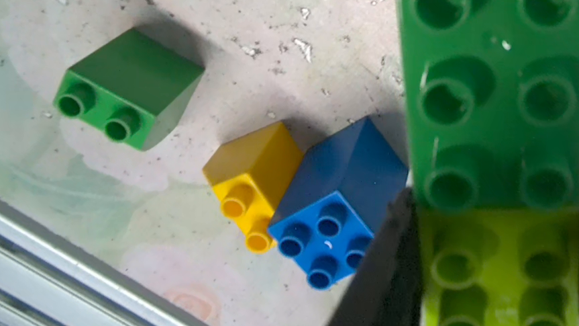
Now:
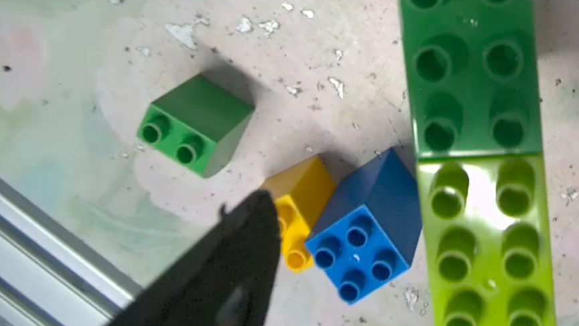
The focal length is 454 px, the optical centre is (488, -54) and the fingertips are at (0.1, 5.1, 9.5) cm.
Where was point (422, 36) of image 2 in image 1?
[431, 58]
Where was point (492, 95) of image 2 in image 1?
[529, 143]
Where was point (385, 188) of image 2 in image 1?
[361, 165]
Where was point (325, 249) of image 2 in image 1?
[292, 237]
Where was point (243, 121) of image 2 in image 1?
[190, 85]
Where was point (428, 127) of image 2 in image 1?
[438, 176]
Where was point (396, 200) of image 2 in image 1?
[372, 172]
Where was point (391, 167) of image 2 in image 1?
[368, 139]
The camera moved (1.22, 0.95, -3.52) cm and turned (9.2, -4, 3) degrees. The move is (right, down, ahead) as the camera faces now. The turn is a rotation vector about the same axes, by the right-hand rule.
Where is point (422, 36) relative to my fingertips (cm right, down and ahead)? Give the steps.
In image 1: (431, 58)
Lens distortion: small
Without the rotation = (431, 58) rotated by (-9.2, 4, -3) degrees = (469, 140)
Disparity in y = 140 - 36 = 104 px
Pixels from centre = 140 - (-54) = 194 px
Depth = (focal length * move down - pixels from centre * move ahead) / disparity = (454 * 0.95 - 194 * (-3.52)) / 104 = (431.3 - (-682.88)) / 104 = 1114.18 / 104 = 10.7 cm
Right of the camera = (x - centre x) * depth / focal length = (422 - 488) * 10.7 / 454 = -1.6 cm
Down from the camera = (y - centre y) * depth / focal length = (36 - (-54)) * 10.7 / 454 = 2.1 cm
From the fingertips = (right, down, depth) - fingertips = (-1.6, 2.1, 10.7) - (0.1, 5.1, 9.5) = (-1.7, -3.0, 1.2) cm
Would closing now pinch that exact spot? no
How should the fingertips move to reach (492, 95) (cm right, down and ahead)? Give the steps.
In image 1: (529, 143)
Lens distortion: small
Without the rotation = (529, 143) rotated by (-9.2, 4, -3) degrees = (580, 236)
Disparity in y = 236 - 95 = 141 px
Pixels from centre = 236 - (-54) = 290 px
Depth = (focal length * move down - pixels from centre * move ahead) / disparity = (454 * 0.95 - 290 * (-3.52)) / 141 = (431.3 - (-1020.8)) / 141 = 1452.1 / 141 = 10.3 cm
Right of the camera ~ 0.1 cm
Down from the camera ~ 3.2 cm
From the fingertips = (right, down, depth) - fingertips = (0.1, 3.2, 10.3) - (0.1, 5.1, 9.5) = (0.0, -1.9, 0.8) cm
Would closing now pinch that exact spot? no
